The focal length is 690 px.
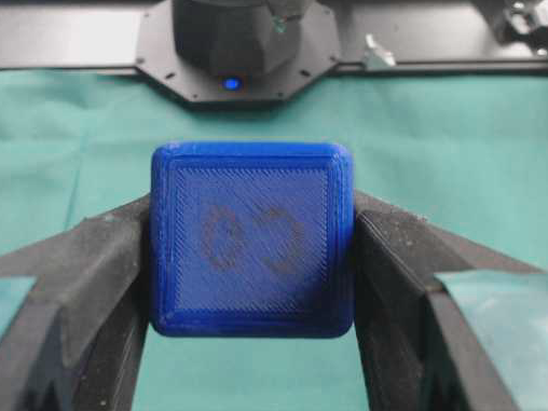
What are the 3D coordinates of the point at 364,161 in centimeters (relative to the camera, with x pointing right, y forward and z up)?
(7.7, 59.3, 3.8)

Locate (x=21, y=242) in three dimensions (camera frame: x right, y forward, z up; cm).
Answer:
(-19.6, 52.5, -2.9)

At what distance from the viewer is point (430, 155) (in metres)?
0.599

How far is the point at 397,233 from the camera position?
0.132 meters

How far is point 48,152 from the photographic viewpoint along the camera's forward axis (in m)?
0.589

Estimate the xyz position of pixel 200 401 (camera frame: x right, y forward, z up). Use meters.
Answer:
(-0.048, 0.447, -0.127)

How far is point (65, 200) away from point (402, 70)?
1.102 ft

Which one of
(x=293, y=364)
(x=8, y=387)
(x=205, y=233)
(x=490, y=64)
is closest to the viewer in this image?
(x=8, y=387)

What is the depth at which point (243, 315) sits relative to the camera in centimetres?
14.2

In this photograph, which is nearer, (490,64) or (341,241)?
(341,241)

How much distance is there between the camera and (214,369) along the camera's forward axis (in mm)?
462

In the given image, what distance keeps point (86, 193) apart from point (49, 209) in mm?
33

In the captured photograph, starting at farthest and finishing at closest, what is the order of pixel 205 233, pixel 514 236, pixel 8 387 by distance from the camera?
pixel 514 236, pixel 205 233, pixel 8 387

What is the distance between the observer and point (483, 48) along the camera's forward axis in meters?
0.708

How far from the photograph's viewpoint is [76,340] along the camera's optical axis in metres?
0.107

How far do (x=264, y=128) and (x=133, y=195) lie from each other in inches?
5.31

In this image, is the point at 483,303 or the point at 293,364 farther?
the point at 293,364

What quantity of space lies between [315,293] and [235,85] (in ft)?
1.631

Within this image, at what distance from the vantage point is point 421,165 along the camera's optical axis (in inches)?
23.27

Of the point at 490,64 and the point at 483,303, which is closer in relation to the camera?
the point at 483,303

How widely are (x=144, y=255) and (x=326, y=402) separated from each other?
327mm

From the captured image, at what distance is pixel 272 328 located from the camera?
0.467 ft

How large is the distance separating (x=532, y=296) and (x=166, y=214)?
0.074 meters
